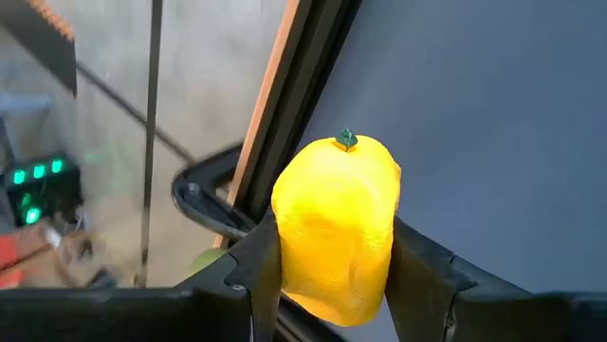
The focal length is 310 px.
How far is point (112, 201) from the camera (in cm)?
246.6
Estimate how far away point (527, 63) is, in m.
0.11
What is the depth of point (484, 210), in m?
0.13
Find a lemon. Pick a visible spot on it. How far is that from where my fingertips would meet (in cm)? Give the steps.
Where the fingertips would meet: at (334, 228), depth ~ 11.0 cm
Lemon: at (338, 228), depth ~ 8.1 cm
Forward = object depth - fingertip depth = 8.1 - 11.0 = -2.9 cm
Right of the fingertips ~ -0.2 cm
Down from the fingertips ~ -0.5 cm
Distance = sqrt(forward**2 + right**2 + down**2) = sqrt((-2.9)**2 + (-0.2)**2 + (-0.5)**2) = 2.9 cm
